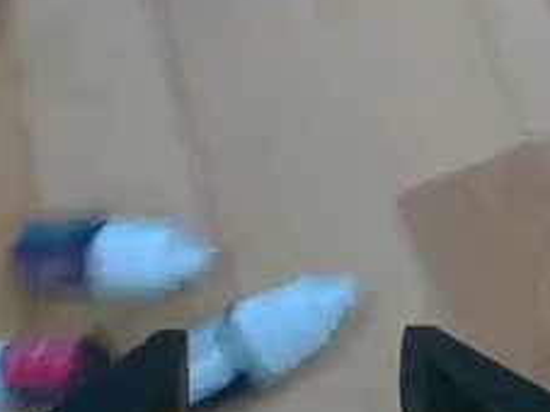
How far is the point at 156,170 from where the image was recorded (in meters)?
0.201

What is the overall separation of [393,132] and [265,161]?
3.1 cm

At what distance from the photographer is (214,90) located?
7.94 inches

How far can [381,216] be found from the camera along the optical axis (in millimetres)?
178

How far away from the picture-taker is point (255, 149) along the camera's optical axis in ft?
0.634

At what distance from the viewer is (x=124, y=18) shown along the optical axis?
218 millimetres

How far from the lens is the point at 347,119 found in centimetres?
18.8

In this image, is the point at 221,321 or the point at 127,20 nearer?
the point at 221,321

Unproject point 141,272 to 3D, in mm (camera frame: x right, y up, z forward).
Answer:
(-31, -15, 177)

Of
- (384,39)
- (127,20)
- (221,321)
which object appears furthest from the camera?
(127,20)

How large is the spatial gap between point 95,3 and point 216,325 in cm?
10.8

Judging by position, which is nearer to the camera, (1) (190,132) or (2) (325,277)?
(2) (325,277)

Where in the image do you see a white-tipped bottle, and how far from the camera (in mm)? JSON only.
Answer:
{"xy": [272, 325], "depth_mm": 163}

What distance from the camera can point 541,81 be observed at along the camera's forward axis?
17.5 centimetres

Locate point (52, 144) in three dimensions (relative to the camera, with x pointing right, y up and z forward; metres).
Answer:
(-0.062, 0.017, 0.214)

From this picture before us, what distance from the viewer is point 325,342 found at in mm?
169

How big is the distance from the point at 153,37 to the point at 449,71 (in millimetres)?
80

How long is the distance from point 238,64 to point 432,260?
7.1 centimetres
